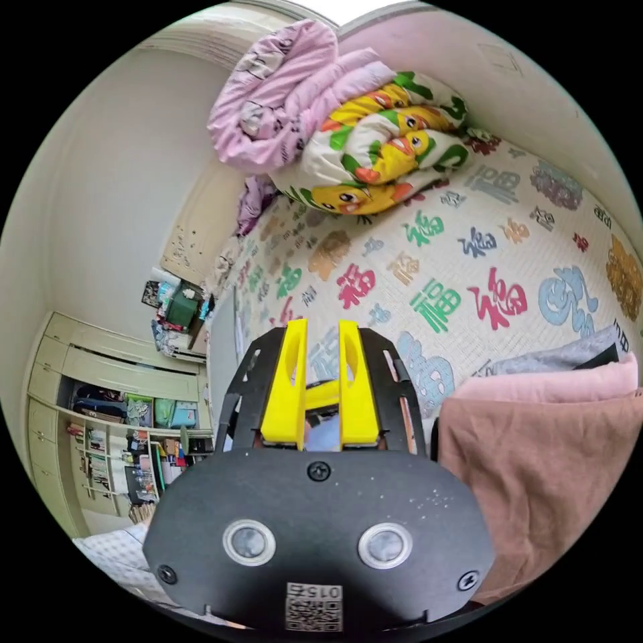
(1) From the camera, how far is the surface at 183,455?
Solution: 205.8 centimeters.
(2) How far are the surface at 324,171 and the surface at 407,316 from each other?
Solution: 46.7 centimeters.
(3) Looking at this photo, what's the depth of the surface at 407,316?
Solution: 47.5 centimeters.
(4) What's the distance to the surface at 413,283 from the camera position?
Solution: 48.5 centimeters.
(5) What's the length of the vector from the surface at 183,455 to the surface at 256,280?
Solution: 307.1 centimeters.
